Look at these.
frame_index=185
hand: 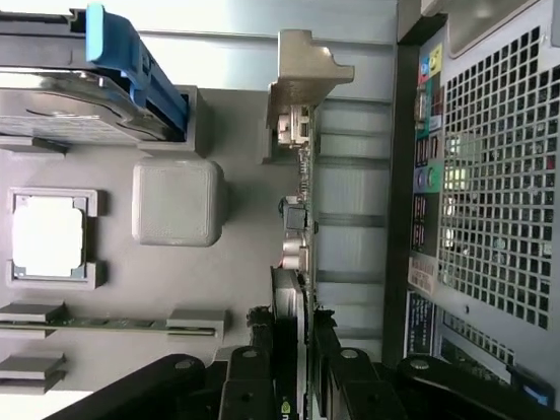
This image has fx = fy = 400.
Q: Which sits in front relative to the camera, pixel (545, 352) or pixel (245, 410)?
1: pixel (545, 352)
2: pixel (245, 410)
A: 2: pixel (245, 410)
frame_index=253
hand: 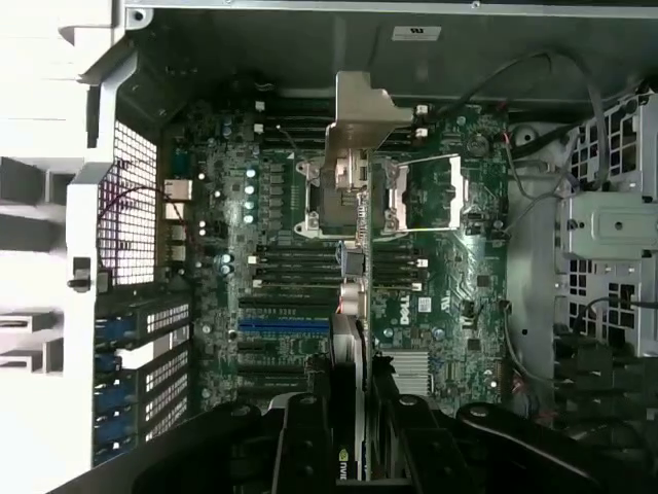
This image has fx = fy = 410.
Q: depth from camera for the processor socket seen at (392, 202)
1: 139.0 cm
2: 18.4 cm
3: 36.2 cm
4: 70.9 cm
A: 3: 36.2 cm
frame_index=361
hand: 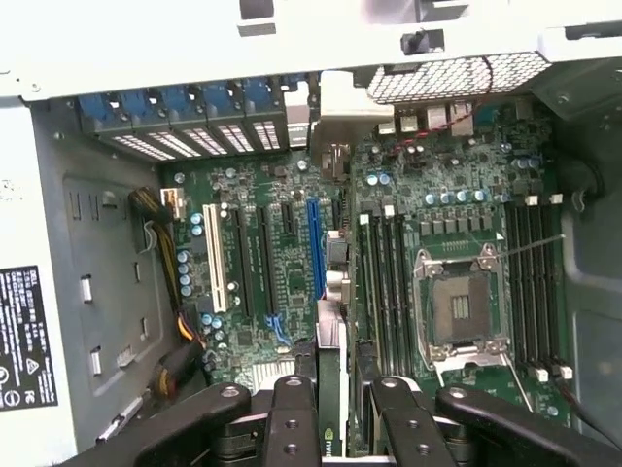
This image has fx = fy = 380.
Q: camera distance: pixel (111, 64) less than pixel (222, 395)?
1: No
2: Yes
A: 1: No
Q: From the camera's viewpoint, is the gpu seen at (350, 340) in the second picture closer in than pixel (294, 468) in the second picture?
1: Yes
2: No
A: 2: No
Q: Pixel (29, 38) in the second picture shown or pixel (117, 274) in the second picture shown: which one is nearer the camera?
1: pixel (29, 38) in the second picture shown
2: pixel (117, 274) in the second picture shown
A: 2: pixel (117, 274) in the second picture shown
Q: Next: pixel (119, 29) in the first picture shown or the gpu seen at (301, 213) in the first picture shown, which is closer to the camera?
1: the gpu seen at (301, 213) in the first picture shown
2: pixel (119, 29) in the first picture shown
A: 2: pixel (119, 29) in the first picture shown
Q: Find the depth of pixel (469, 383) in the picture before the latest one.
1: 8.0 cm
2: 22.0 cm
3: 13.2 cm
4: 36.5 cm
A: 4: 36.5 cm
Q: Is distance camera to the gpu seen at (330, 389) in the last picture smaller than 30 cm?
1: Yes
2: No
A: 1: Yes
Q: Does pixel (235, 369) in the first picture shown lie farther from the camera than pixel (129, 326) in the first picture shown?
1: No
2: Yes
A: 1: No
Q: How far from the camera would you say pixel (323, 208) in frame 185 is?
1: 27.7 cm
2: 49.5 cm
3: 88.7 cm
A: 1: 27.7 cm
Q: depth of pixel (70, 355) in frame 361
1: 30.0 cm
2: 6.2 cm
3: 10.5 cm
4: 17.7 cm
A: 4: 17.7 cm
